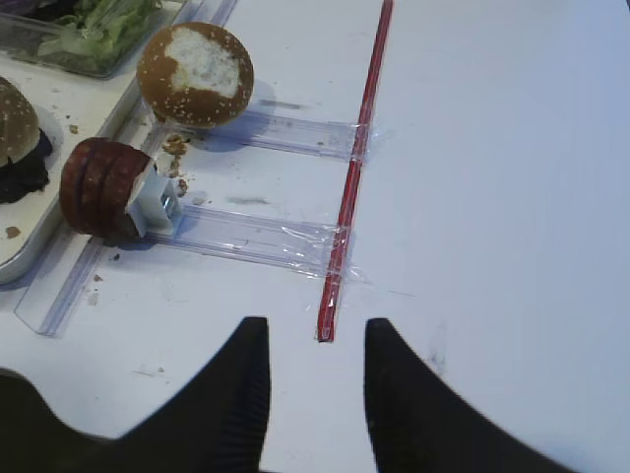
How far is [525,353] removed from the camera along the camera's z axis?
11.70 inches

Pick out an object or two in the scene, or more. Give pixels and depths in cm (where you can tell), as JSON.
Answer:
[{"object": "red strip", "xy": [355, 168], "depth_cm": 38.3}, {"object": "clear plastic rail", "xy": [247, 236]}]

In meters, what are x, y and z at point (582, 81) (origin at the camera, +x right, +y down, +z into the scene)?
(0.247, -0.131, 0.453)

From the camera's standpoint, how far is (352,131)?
0.408 metres

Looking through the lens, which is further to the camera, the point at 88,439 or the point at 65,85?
the point at 65,85

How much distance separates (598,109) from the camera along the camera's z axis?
0.430m

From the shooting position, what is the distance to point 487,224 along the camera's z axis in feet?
1.161

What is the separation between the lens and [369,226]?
0.351 m

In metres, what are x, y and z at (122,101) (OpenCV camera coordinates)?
(-0.156, -0.097, 0.388)

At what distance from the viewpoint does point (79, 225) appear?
30.3 centimetres

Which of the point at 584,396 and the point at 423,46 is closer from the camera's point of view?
the point at 584,396

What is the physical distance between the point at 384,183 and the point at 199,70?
16.0cm

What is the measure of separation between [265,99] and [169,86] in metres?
0.109

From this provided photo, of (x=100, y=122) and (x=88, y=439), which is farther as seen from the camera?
(x=100, y=122)

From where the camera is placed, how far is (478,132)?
1.345 ft

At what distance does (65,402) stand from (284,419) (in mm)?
124

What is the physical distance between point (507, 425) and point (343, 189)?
7.52 inches

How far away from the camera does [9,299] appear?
30.9cm
